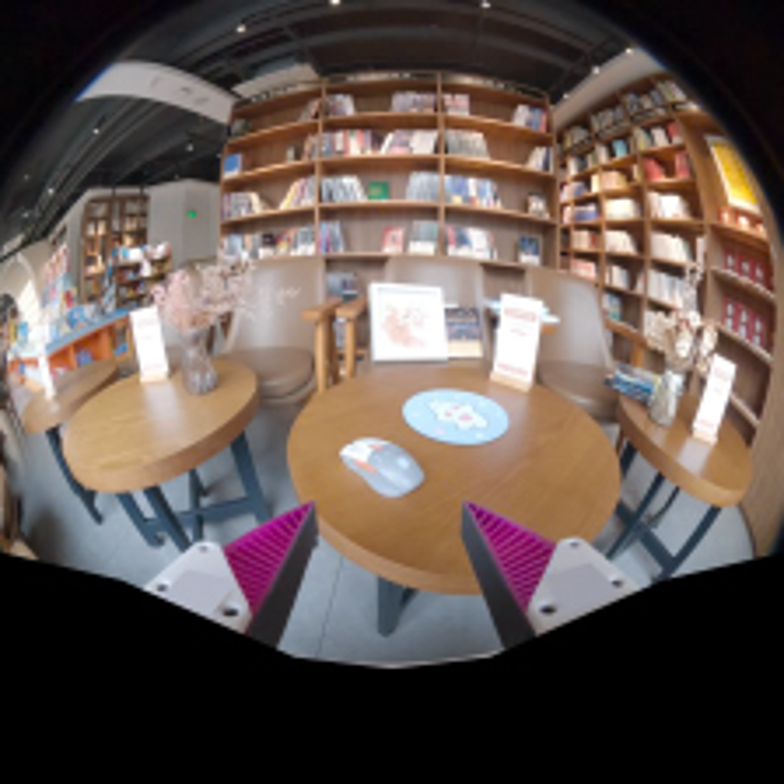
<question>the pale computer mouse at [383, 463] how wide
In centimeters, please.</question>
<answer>6.1</answer>
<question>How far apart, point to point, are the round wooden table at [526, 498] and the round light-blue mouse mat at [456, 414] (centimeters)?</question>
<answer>23.4</answer>
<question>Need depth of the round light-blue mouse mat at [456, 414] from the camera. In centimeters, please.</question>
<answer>57.0</answer>
